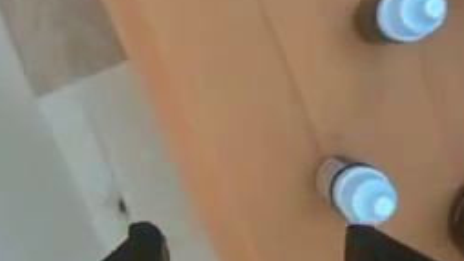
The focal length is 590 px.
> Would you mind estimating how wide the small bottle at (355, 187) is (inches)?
0.7
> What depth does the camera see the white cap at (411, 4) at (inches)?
7.0
